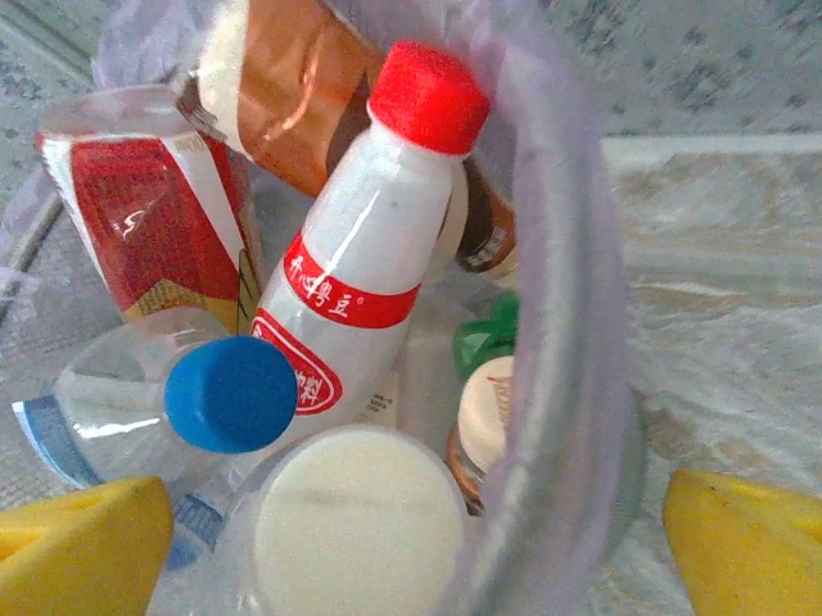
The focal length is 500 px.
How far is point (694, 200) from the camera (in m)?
0.359
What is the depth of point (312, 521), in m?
0.096
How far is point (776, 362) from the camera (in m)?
0.300
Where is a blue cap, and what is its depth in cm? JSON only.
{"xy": [233, 388], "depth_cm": 12.4}
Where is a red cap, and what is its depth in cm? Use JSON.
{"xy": [427, 96], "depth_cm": 12.2}
